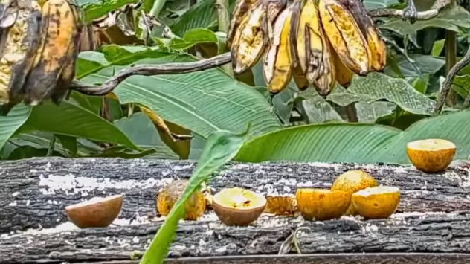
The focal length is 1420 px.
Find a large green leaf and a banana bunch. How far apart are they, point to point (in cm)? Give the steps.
Large green leaf: pixel (455, 128), depth ≈ 236.7 cm
Banana bunch: pixel (303, 33), depth ≈ 182.2 cm
Offset in the image plane ≈ 29.7 cm
Depth offset = 236.7 - 182.2 = 54.5 cm
Straight-line distance = sqrt(offset in the image plane^2 + depth offset^2) = sqrt(29.7^2 + 54.5^2) = 62.1 cm
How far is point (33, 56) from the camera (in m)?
1.636
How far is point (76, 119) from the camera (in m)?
2.437
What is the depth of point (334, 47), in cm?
184.4
